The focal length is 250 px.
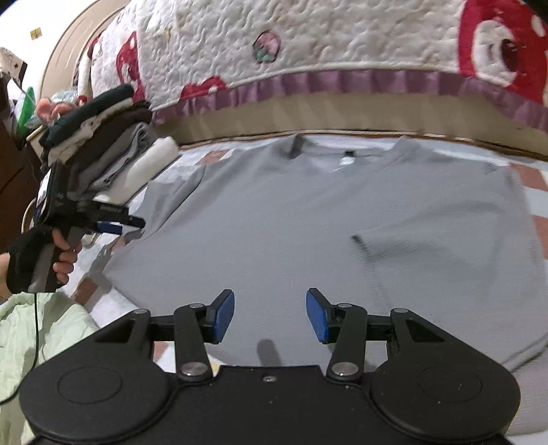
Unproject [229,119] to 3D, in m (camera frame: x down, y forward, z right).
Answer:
(-0.284, 0.564, -0.094)

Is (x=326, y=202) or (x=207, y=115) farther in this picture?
(x=207, y=115)

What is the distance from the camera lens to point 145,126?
55.2 cm

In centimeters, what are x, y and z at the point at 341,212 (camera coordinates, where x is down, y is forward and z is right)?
(-2.7, 27.0, 7.9)

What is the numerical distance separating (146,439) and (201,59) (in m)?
0.63

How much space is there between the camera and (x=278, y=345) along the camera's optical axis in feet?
0.61

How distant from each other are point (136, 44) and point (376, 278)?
31.89 inches

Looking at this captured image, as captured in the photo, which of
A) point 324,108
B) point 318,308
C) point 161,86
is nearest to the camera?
point 318,308

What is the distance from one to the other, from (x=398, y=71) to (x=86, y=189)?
2.138 ft

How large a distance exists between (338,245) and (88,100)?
3.642ft

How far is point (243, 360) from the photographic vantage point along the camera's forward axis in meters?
0.19

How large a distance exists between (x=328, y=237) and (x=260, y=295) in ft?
0.29

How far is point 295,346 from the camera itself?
0.18 meters

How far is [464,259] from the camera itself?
0.17 meters

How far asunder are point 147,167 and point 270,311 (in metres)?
0.50

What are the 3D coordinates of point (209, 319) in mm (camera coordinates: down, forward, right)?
(32, 95, -23)

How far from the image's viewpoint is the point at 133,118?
1.740 ft

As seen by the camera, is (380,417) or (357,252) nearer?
(380,417)

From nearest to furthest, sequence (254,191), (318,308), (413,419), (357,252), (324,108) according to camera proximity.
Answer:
(413,419) → (318,308) → (357,252) → (254,191) → (324,108)

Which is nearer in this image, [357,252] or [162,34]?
[357,252]

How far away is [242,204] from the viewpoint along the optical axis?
33.8 cm

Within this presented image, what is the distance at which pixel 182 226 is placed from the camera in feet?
1.13

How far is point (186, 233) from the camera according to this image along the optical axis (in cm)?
32.8
